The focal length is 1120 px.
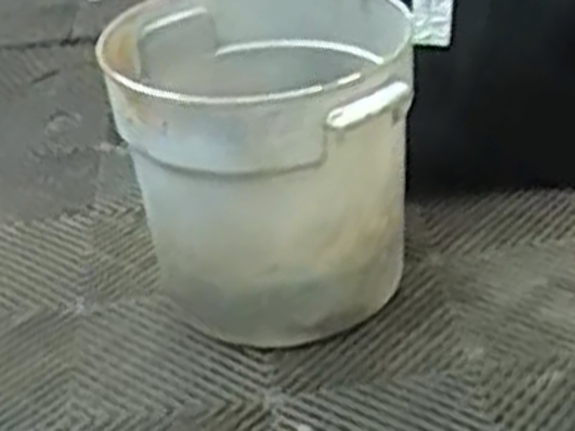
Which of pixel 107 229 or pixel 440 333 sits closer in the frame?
pixel 440 333

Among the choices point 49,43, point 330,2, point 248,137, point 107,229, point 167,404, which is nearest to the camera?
point 248,137

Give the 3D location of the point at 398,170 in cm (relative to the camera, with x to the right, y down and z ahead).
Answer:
(11.8, -4.8, 118.4)

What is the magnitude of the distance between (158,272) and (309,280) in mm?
227

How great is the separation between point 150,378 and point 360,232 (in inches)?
10.23

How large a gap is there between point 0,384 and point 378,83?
49.4cm

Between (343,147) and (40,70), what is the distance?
0.950 metres

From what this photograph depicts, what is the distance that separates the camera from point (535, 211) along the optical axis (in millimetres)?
1330

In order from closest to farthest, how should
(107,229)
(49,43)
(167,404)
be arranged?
(167,404), (107,229), (49,43)

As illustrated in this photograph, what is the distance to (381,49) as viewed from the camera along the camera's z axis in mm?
1193

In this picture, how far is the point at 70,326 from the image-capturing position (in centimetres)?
124.9

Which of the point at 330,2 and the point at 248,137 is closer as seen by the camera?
the point at 248,137

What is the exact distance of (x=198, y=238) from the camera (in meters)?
1.093

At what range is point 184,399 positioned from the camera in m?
1.117

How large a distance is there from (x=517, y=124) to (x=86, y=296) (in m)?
0.553

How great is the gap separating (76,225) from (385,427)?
549 mm

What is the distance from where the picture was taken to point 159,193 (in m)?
1.135

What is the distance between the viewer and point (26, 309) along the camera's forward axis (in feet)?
4.262

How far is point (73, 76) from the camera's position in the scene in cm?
178.4

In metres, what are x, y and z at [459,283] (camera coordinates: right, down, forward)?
(0.195, 0.077, 1.258)

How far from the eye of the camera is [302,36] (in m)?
1.244

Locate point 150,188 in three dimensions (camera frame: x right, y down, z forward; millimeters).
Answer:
(-137, -28, 1149)

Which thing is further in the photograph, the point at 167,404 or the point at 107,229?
the point at 107,229
